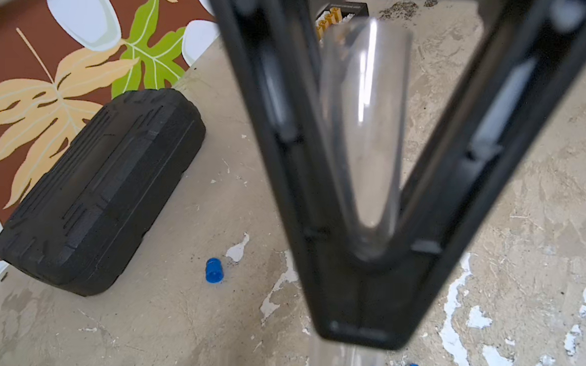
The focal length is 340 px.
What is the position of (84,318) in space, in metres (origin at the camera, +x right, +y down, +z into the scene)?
(-0.220, 0.137, 0.372)

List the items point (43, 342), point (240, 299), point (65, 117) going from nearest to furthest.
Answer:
point (240, 299)
point (43, 342)
point (65, 117)

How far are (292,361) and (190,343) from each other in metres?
0.102

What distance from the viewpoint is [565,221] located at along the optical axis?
241 mm

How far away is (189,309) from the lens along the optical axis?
32.6cm

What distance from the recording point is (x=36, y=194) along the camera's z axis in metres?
0.421

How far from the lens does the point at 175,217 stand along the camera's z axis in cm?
41.4

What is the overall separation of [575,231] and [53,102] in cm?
62.2

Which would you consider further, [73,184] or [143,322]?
[73,184]

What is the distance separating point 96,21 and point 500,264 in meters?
0.594

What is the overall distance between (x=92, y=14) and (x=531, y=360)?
0.641 m

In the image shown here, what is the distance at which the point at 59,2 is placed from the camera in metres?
0.510

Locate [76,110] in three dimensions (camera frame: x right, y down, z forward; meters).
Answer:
(-0.308, -0.094, 0.542)

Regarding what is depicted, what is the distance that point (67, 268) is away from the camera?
343 millimetres

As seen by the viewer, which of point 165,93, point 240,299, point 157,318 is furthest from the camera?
point 165,93

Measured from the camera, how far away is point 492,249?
249 millimetres

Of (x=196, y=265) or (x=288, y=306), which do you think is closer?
(x=288, y=306)

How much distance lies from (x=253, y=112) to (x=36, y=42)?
0.577 m

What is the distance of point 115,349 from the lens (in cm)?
33.1

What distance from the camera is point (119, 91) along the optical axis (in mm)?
583

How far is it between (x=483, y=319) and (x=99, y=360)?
0.345m

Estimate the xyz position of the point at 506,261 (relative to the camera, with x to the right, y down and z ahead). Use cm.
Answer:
(16.3, 5.5, 24.0)
